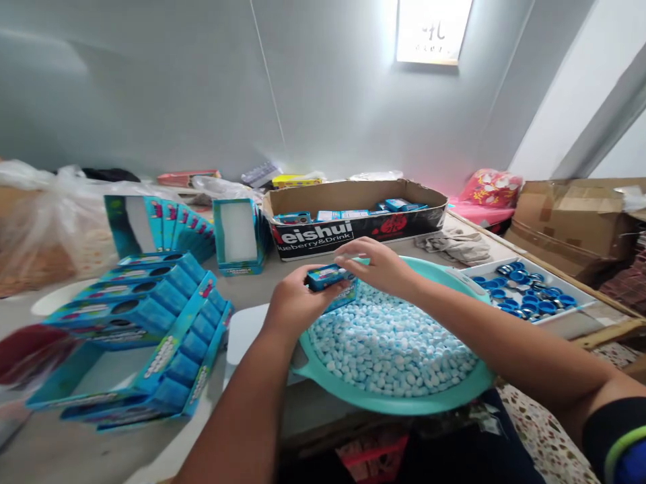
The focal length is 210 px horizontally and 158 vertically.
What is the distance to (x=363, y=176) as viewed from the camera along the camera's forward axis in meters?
1.158

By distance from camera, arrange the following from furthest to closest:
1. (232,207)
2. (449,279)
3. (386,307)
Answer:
(232,207) > (386,307) > (449,279)

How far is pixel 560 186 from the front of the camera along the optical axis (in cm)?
85.7

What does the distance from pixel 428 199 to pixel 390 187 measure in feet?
0.707

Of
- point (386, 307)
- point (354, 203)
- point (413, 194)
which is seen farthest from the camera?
point (354, 203)

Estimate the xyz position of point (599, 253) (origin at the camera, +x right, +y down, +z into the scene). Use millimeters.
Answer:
(1353, 76, 799)

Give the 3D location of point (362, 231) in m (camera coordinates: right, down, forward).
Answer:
(0.106, -0.035, 0.550)

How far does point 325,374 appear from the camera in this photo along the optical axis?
26.7cm

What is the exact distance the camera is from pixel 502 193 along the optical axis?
1129 mm

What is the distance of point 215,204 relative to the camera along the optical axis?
61.1 cm

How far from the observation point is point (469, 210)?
1.232m

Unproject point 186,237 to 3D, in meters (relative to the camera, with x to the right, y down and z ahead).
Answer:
(-0.328, -0.017, 0.616)

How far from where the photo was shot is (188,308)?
0.364 meters

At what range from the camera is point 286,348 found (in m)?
0.266

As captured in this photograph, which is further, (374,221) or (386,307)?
(374,221)

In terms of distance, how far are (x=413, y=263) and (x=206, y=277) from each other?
37.3 centimetres

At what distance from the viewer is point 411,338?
0.302 m

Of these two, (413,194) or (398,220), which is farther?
(413,194)

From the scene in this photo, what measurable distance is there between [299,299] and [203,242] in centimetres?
48.0

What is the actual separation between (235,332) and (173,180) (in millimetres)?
991

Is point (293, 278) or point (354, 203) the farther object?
point (354, 203)

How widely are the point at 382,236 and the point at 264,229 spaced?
0.326 m

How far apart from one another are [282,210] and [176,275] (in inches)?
18.44
